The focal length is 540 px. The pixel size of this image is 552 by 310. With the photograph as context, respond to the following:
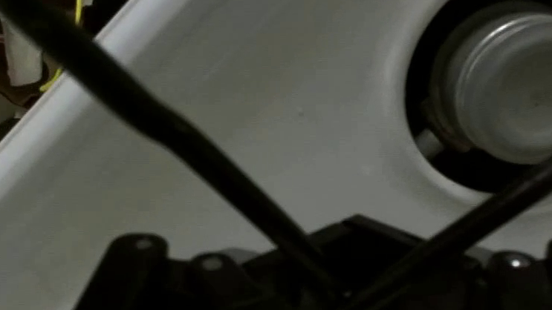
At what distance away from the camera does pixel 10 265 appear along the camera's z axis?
250mm

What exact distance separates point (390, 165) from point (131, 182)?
4.62 inches

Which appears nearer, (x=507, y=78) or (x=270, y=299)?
(x=270, y=299)

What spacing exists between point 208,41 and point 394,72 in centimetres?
7.9

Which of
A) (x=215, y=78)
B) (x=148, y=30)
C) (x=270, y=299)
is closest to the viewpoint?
(x=270, y=299)

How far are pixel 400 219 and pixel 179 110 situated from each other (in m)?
0.118

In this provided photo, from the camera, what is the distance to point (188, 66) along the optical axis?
22.2cm

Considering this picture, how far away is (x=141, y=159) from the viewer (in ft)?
0.785

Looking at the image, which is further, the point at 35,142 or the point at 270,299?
the point at 35,142

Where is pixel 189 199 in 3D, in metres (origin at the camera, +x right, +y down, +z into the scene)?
(-0.040, 0.021, 0.250)

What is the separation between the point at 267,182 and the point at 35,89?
12.79 inches

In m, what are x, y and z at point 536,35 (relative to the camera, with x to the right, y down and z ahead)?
(0.099, -0.046, 0.218)

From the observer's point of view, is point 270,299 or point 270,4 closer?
point 270,299

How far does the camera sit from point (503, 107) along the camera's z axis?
0.228 meters

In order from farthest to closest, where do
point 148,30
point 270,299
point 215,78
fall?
point 215,78 → point 148,30 → point 270,299

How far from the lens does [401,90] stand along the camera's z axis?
23.9cm

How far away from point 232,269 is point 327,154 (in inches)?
5.30

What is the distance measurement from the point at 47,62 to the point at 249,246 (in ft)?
1.031

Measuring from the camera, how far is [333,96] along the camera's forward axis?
0.237 meters

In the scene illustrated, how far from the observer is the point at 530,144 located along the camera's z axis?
9.15 inches

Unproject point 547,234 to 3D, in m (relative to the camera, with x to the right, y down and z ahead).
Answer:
(0.127, 0.038, 0.265)

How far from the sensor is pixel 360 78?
235 mm

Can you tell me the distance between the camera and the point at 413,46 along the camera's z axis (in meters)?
0.232
